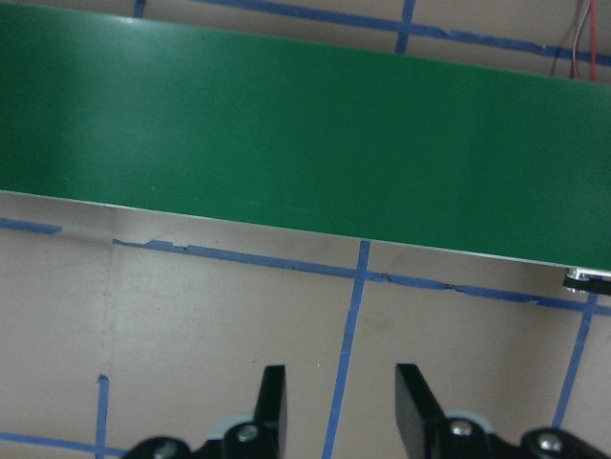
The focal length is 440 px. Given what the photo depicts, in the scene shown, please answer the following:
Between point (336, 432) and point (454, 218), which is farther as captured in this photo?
point (336, 432)

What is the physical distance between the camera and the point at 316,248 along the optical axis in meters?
0.443

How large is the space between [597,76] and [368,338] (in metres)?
0.332

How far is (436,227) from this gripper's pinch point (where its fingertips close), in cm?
23.4

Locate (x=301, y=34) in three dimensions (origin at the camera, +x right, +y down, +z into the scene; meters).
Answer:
(-0.006, -0.179, 0.408)

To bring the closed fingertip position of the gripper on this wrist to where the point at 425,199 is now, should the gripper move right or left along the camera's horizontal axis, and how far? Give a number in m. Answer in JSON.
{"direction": "right", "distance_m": 0.085}

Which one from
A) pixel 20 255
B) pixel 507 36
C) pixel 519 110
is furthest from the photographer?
pixel 20 255

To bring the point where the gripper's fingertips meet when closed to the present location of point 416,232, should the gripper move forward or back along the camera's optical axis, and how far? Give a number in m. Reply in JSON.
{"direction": "forward", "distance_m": 0.206}

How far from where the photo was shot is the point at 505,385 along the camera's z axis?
46.8 cm

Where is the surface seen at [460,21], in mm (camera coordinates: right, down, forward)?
(140, -190, 406)

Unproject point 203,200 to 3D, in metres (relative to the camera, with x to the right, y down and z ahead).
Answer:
(-0.085, -0.024, 0.364)

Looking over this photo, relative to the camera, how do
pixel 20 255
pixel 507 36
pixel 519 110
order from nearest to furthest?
pixel 519 110
pixel 507 36
pixel 20 255

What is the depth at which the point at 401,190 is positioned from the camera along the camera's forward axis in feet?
1.190

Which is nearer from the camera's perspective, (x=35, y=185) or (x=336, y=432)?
(x=35, y=185)

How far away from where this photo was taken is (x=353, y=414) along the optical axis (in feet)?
1.558

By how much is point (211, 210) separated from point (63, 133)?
13.3cm

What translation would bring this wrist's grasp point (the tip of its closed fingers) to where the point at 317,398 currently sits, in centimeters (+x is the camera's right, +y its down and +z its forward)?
(-0.1, 12.1, 31.2)

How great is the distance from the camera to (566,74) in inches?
16.25

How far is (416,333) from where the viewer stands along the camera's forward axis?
0.458m

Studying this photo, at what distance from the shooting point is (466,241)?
367 mm

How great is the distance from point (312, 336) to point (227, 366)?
95 mm

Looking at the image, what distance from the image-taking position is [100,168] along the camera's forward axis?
0.360 m

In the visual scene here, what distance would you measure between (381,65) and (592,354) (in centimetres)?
37.1

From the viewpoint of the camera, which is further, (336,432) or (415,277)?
(336,432)

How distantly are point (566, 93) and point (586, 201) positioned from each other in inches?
3.50

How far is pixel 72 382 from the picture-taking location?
1.541 feet

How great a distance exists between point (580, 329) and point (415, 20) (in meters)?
0.350
